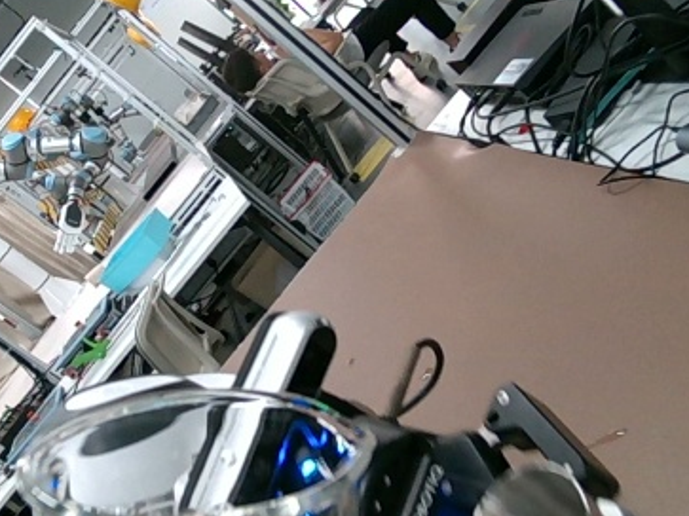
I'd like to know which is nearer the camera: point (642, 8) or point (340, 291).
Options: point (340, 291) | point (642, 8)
point (642, 8)
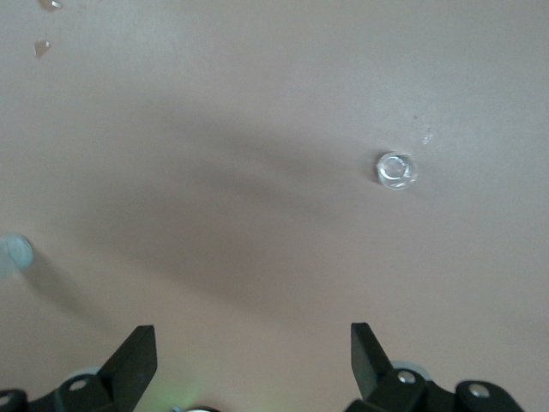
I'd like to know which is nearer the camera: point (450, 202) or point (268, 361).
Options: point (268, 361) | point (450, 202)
point (450, 202)
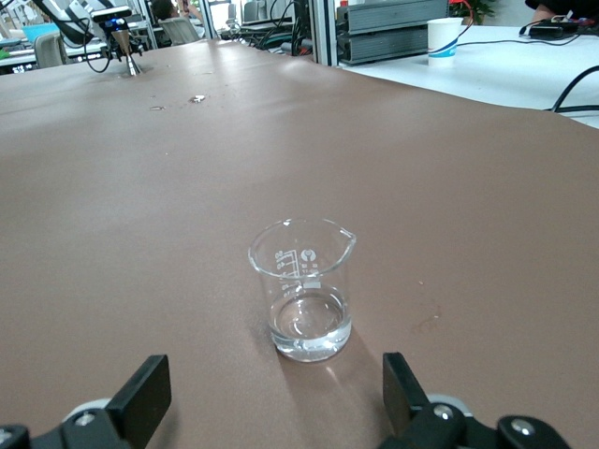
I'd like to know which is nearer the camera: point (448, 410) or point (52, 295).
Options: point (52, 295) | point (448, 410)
point (448, 410)
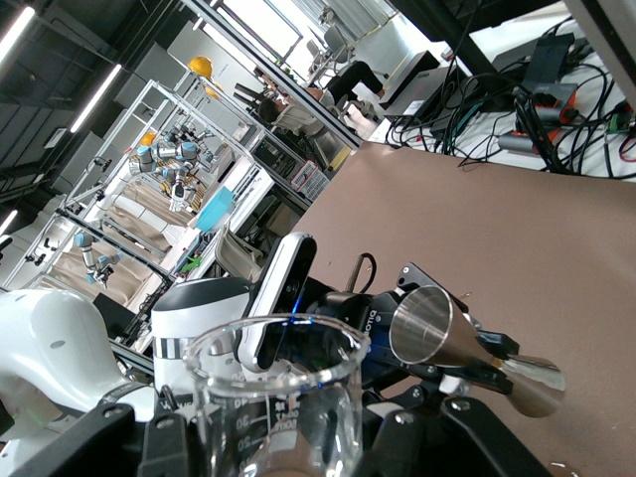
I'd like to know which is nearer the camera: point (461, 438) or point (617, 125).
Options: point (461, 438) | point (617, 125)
point (461, 438)
